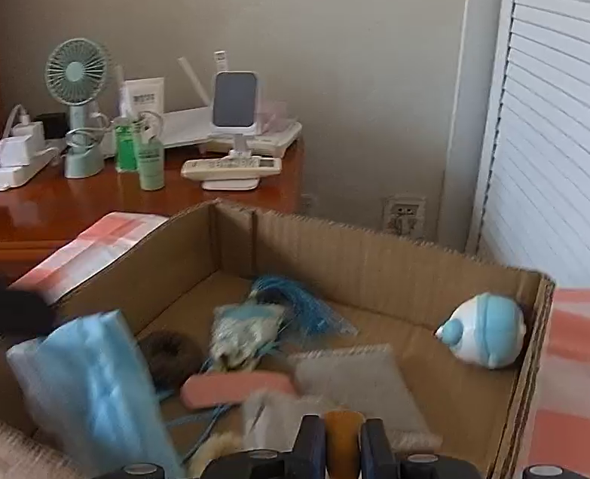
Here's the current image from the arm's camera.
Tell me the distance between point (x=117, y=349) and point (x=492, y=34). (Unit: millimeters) 875 millimeters
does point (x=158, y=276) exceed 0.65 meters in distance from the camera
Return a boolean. false
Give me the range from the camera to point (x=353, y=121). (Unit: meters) 1.009 meters
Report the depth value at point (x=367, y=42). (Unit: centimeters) 93.6 centimeters
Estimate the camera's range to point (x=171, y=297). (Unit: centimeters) 39.7 centimeters
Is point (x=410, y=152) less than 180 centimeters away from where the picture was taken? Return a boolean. true
